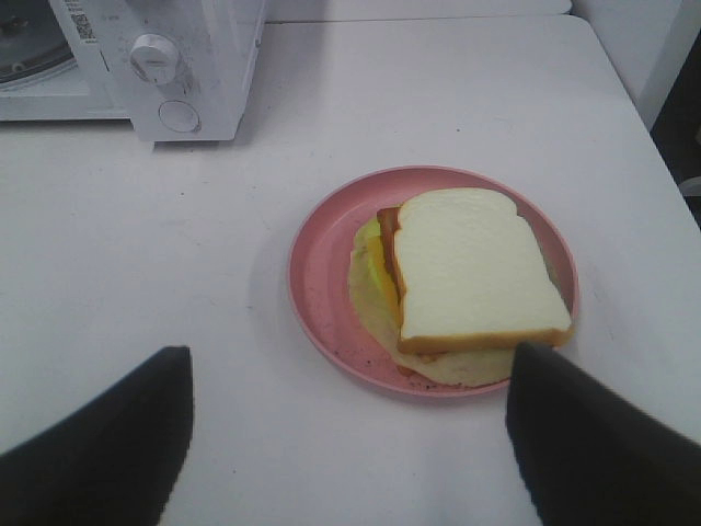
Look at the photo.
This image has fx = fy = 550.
gripper has to go left to reach the sandwich seen at column 451, row 285?
A. No
B. Yes
-> A
So if I just push forward from here, do I pass within 4.1 centimeters of the pink plate seen at column 320, row 256?
A. Yes
B. No
-> B
distance camera the sandwich seen at column 451, row 285
A. 77.9 centimeters
B. 36.4 centimeters
-> B
How far from the camera would you say the pink plate seen at column 320, row 256 is?
A. 72.9 centimeters
B. 43.9 centimeters
C. 121.2 centimeters
D. 201.5 centimeters
-> B
